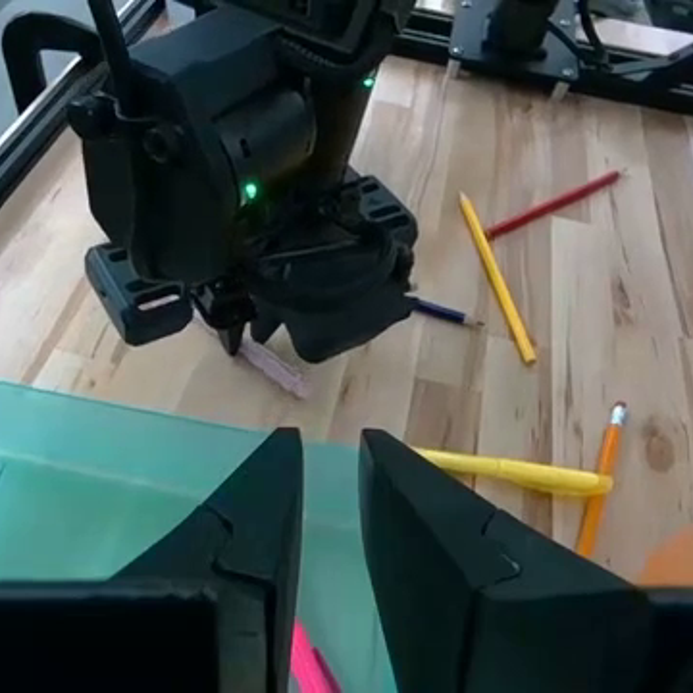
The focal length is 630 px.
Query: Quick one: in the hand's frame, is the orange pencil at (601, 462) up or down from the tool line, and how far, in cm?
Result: down by 13.1 cm
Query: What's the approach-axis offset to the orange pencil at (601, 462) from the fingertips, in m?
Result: 0.225 m
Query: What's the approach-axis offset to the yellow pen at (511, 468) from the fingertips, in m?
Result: 0.207 m
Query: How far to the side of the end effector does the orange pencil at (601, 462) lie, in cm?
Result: right by 17.6 cm
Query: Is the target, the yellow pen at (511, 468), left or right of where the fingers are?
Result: right
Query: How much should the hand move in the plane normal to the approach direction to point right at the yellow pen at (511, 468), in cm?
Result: right by 11.6 cm and down by 12.4 cm
